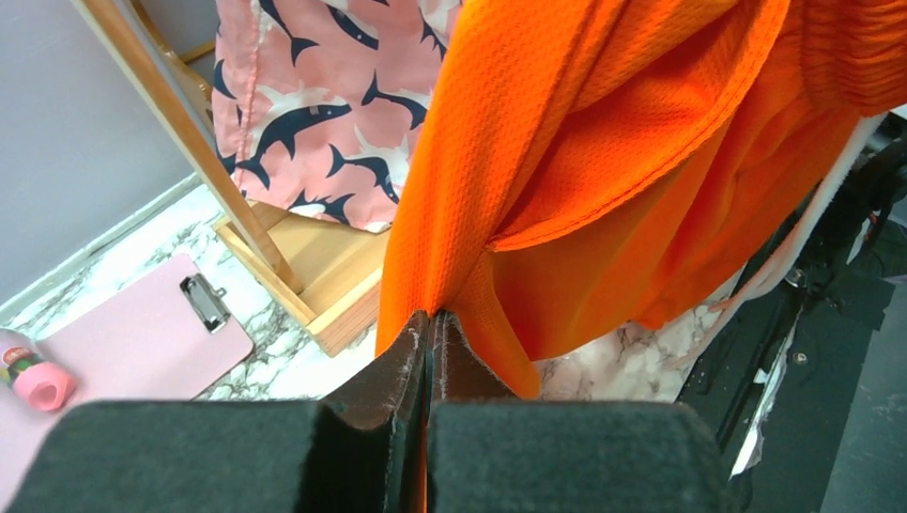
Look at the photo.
how far till the fingertips are even with the white drawstring
102 millimeters.
Would you say the white drawstring is left or right of the gripper?
Right.
